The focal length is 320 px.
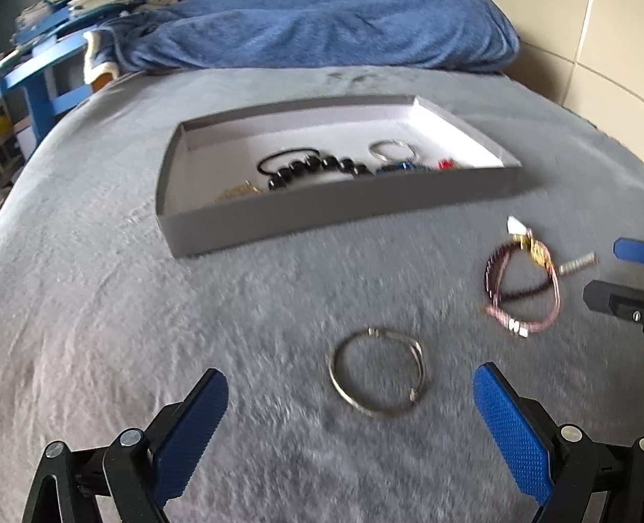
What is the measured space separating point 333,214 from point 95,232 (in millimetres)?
205

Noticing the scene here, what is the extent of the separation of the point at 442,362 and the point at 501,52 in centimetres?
106.5

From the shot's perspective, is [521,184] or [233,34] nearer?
[521,184]

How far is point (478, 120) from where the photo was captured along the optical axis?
430 mm

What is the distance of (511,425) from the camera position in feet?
0.23

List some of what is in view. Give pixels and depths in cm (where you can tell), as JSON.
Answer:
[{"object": "ring", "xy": [378, 371]}, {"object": "tray", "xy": [331, 212], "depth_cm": 20.9}]

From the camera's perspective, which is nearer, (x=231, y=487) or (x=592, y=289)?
(x=231, y=487)

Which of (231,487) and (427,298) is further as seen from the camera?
(427,298)

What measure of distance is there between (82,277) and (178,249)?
0.292ft

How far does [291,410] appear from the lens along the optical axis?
12.9 cm

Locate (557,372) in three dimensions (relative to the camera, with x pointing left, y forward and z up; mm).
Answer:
(-131, 131, -60)

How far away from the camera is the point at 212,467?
0.355ft

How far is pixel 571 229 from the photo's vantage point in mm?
229

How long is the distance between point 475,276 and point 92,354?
0.24m

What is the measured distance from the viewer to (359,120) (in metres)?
0.36

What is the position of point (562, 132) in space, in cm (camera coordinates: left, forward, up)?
(-47.8, 46.2, 27.7)

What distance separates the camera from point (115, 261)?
0.641 ft

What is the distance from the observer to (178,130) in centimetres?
28.4
